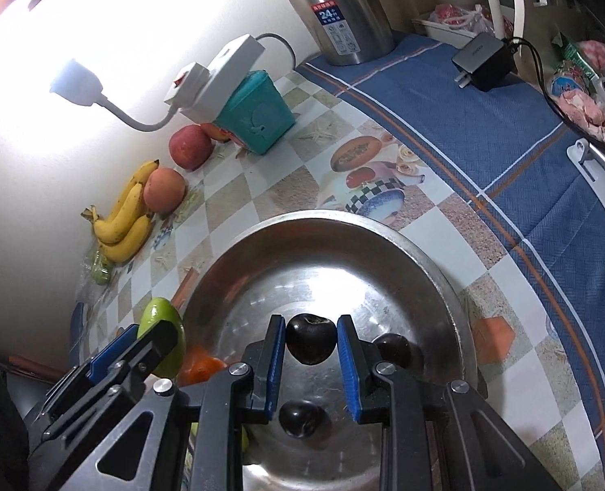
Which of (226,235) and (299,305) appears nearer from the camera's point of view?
(299,305)

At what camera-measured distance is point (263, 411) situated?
0.062 metres

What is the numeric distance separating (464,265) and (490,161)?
0.096 meters

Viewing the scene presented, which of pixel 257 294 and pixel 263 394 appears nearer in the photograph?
pixel 263 394

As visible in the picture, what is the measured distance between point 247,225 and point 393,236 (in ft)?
0.512

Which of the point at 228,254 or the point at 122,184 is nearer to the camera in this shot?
the point at 228,254

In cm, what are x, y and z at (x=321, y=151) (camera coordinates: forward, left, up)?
(24.4, -1.9, 9.7)

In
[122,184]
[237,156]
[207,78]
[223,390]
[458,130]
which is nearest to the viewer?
[223,390]

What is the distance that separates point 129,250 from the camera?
1.206 feet

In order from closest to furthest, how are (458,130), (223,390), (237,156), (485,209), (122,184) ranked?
(223,390) → (485,209) → (458,130) → (237,156) → (122,184)

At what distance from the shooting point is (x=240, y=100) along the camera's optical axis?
226 mm

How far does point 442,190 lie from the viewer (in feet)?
0.541

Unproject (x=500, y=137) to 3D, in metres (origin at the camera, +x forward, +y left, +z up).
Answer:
(0.153, -0.174, 0.099)

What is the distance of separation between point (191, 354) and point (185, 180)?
29.5cm

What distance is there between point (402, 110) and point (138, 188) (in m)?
0.399

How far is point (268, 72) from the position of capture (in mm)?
369

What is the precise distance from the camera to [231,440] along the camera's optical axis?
0.149 ft

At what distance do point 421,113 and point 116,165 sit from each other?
525 mm

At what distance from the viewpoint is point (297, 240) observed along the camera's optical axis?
7.42 inches

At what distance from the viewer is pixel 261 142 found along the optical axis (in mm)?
277

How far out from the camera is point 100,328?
372 millimetres

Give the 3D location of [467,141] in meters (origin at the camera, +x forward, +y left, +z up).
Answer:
(0.169, -0.142, 0.093)

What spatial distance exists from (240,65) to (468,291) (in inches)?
11.46
